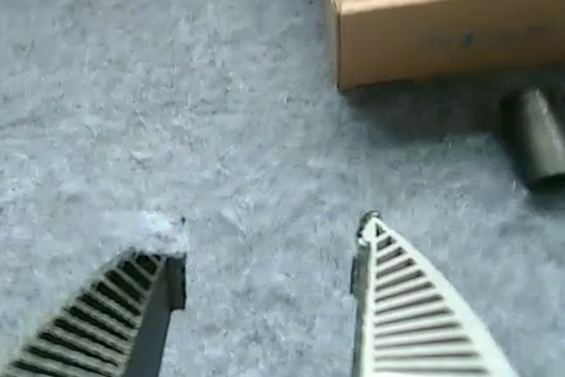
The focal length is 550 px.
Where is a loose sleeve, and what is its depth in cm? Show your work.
Position in the image: (541, 140)
Endpoints: (513, 91), (560, 187)
Span in pixels = sqrt((560 - 513)^2 + (187 - 91)^2) = 107 px
Real span: about 3.7 cm
Depth = focal length * real span / span in pixels = 550 * 3.7 / 107 = 19.0 cm
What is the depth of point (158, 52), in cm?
25.9
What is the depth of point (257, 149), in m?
0.223
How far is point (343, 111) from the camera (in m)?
0.224
